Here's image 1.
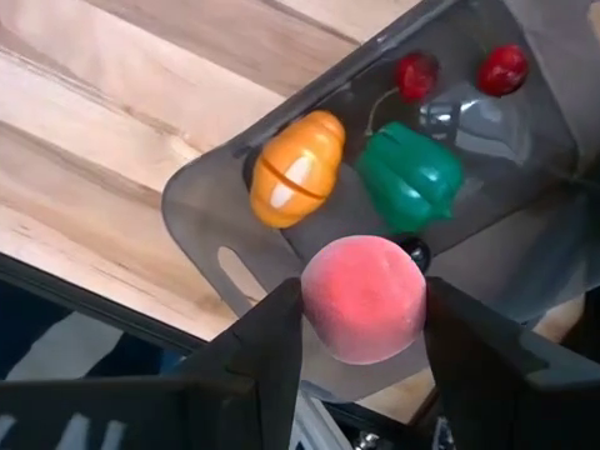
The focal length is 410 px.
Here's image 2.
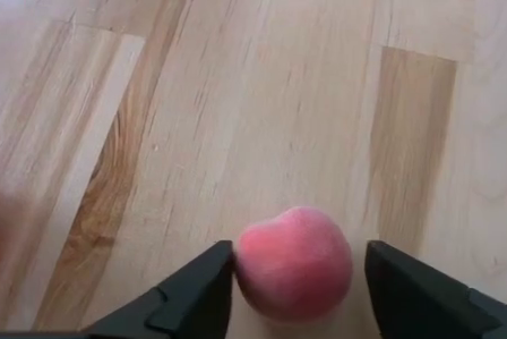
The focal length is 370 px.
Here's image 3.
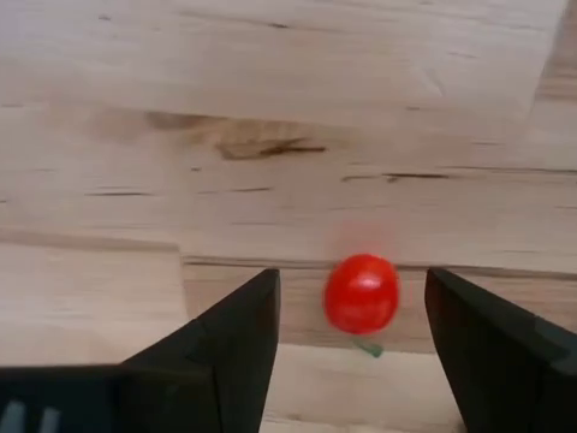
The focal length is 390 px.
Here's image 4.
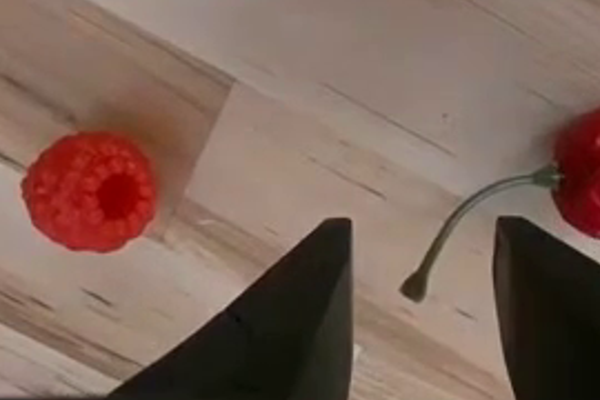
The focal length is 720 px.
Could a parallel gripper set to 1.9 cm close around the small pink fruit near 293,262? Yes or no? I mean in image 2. No.
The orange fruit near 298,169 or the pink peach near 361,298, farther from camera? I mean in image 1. Looking at the orange fruit near 298,169 and the pink peach near 361,298, the one further back is the orange fruit.
